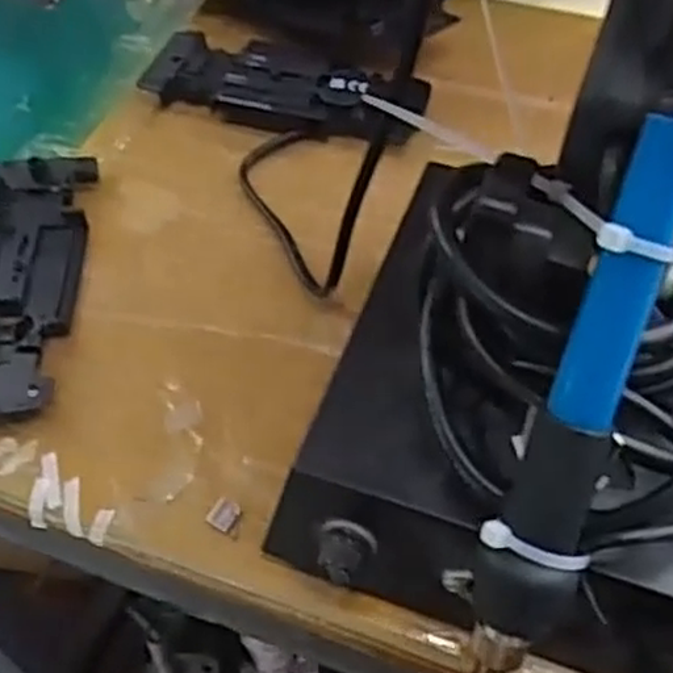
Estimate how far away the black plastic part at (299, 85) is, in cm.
40.5
